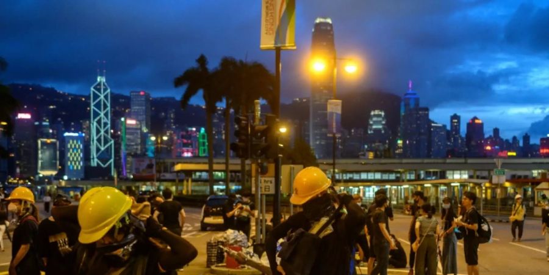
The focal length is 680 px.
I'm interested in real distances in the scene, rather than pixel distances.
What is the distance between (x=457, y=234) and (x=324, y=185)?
8052 mm

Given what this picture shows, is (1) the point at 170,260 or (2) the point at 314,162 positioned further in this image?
(2) the point at 314,162

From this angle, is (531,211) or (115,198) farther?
(531,211)

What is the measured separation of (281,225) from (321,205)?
0.37 metres

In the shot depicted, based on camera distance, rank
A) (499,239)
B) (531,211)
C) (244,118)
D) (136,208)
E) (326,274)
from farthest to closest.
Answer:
(531,211), (499,239), (244,118), (136,208), (326,274)

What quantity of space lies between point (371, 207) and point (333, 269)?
7583mm

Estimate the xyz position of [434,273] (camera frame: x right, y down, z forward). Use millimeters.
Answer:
(2832, 2401, 12094)

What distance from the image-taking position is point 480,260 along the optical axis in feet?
58.0

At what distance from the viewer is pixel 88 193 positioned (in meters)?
3.94

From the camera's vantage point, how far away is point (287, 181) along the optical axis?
1620 centimetres

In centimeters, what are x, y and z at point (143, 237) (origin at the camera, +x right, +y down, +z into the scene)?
(-71, 54, 373)

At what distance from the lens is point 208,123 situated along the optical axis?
60.0 meters

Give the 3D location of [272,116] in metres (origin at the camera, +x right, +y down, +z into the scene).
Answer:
(-0.03, -0.48, 15.60)

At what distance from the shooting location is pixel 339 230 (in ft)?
16.6

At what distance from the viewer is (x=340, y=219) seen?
5.16 metres

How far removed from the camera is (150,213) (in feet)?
41.0

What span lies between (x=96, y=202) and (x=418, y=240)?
9.20 m

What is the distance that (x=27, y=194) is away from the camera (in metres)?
7.87

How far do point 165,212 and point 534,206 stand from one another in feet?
130

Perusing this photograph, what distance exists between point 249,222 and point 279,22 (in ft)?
16.8

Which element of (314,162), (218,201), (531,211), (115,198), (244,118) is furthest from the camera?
(314,162)

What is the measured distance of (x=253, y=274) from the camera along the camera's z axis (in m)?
14.3

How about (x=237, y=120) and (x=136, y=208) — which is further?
(x=237, y=120)
